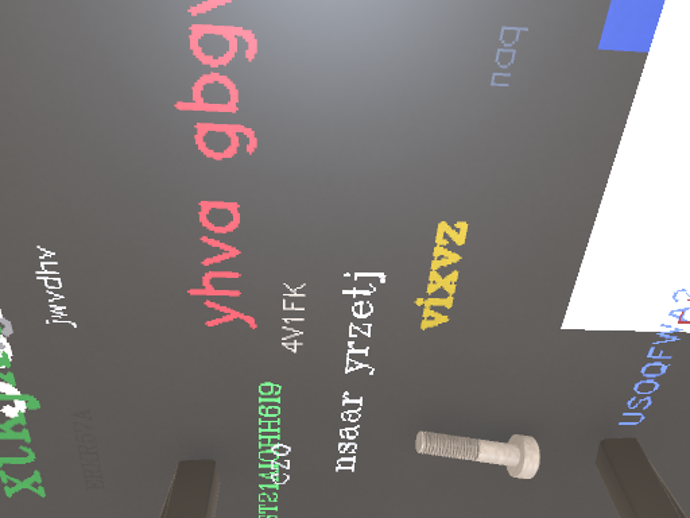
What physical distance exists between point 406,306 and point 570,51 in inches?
1.75

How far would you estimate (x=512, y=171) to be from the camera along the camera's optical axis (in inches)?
3.66

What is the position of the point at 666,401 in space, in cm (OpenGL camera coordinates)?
(5.9, -2.6, -12.0)

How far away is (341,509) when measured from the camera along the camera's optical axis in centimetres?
13.2

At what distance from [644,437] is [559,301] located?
0.04 metres

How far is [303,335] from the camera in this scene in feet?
0.35

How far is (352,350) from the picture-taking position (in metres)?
0.11

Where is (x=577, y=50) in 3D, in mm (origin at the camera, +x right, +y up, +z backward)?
(30, 27, -84)

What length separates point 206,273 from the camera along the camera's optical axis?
0.327 feet

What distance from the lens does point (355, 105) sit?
0.284ft

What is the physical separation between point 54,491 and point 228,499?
3.3 centimetres

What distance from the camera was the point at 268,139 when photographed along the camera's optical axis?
0.291 feet

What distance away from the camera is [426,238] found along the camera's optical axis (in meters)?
0.10
